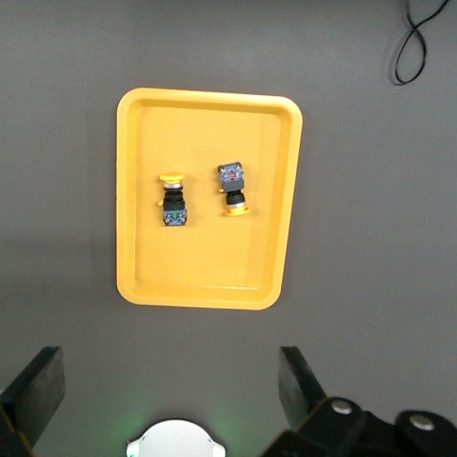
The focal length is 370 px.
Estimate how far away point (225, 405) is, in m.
0.690
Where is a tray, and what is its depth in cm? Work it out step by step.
Pixel: (218, 261)
Edge pixels: (200, 307), (210, 93)
Apparent span = √((210 − 200)² + (307 − 93)²) = 214 px
True span ≈ 33.3 cm
Depth = focal length × true span ÷ apparent span = 370 × 33.3 ÷ 214 = 57.6 cm
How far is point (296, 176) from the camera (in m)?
0.574
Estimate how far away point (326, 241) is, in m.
0.602
